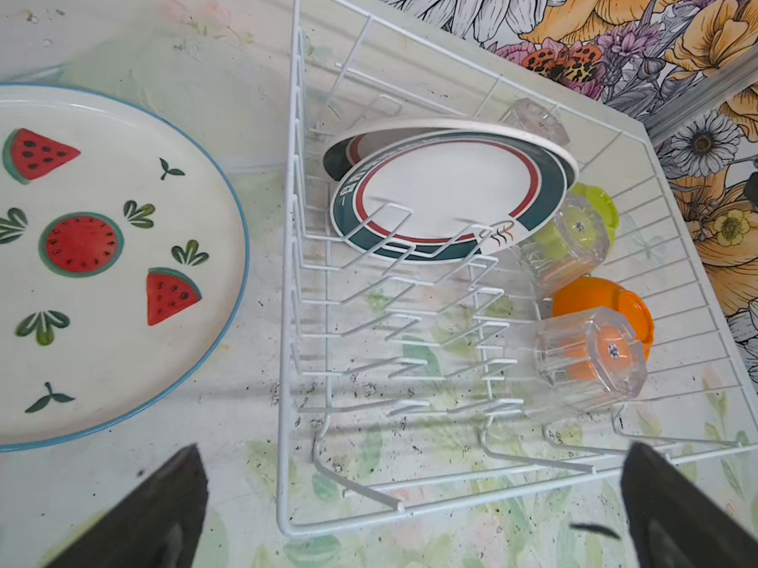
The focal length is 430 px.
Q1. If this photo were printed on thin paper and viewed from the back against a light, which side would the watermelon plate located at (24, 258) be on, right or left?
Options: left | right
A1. right

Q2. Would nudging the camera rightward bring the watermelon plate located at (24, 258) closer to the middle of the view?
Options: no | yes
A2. no

